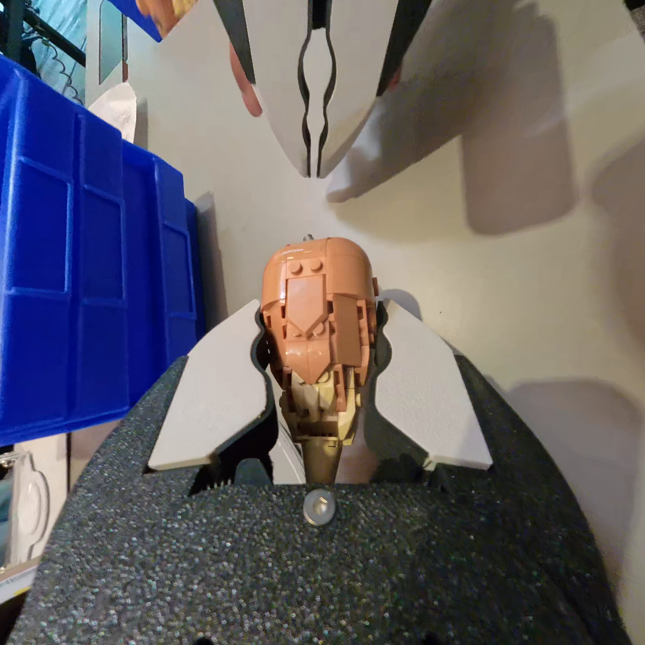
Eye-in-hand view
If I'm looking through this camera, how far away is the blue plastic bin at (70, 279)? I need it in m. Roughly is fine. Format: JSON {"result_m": 0.15}
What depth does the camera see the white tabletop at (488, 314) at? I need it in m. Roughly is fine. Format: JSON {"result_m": 0.15}
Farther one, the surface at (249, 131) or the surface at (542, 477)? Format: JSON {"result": "surface at (249, 131)"}
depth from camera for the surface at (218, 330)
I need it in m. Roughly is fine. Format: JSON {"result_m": 0.10}
